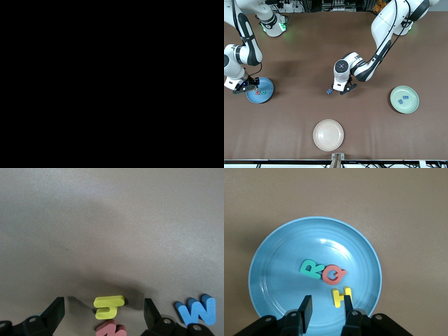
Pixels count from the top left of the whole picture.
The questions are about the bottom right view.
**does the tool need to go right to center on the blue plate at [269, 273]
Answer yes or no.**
No

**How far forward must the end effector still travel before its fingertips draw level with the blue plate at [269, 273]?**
Still 1.8 inches.

